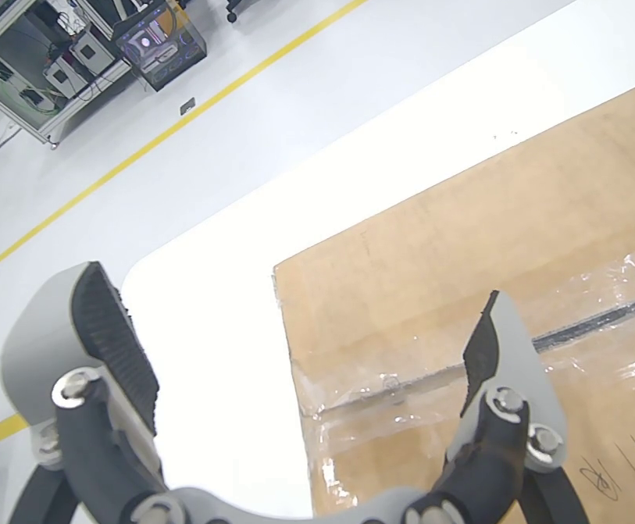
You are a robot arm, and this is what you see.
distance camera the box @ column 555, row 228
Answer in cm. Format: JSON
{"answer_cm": 20.6}
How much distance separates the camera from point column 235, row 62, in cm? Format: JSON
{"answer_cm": 224.8}
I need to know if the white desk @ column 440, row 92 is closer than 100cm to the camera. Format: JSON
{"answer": true}
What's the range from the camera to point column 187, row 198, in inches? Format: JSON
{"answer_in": 69.5}
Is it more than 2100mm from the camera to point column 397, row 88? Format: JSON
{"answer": false}
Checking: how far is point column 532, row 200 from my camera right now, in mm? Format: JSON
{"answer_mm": 220}
